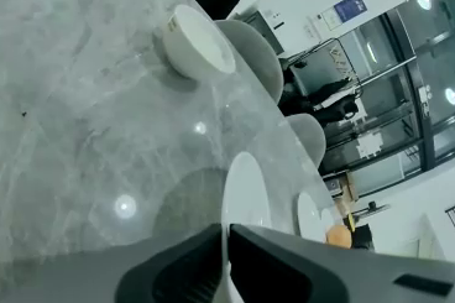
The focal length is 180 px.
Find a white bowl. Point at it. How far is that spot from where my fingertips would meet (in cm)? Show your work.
Where the fingertips would meet: pixel (233, 217), depth ≈ 11.0 cm
White bowl: pixel (194, 46), depth ≈ 17.1 cm
Ahead = object depth - fingertip depth = 17.1 - 11.0 = 6.1 cm
Right of the fingertips ≈ -3.3 cm
Down from the fingertips ≈ -13.7 cm
Distance = sqrt(ahead^2 + right^2 + down^2) = sqrt(6.1^2 + (-3.3)^2 + (-13.7)^2) = 15.4 cm
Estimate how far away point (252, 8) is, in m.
2.325
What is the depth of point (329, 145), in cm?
338.3
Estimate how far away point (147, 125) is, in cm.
14.8
